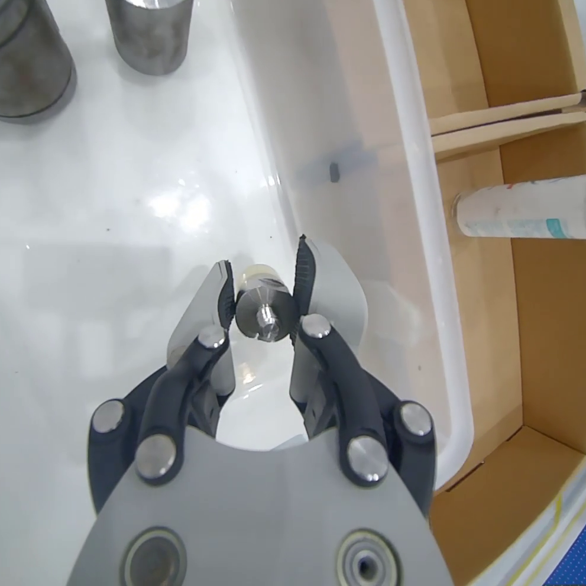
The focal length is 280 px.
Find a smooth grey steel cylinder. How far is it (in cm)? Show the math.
Position in the image: (148, 16)
Endpoints: (109, 18), (191, 18)
Apparent span = 191 - 109 = 82 px
Real span ≈ 3.5 cm
Distance = focal length · real span / apparent span = 280 · 3.5 / 82 = 12.0 cm
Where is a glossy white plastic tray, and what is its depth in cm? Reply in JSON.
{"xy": [414, 197], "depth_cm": 9.9}
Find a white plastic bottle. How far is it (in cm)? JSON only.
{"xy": [533, 213], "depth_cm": 17.6}
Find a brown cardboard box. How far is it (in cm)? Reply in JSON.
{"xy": [551, 316], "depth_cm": 25.0}
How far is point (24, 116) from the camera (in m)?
0.13
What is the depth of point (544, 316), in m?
0.26
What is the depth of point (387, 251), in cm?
12.0
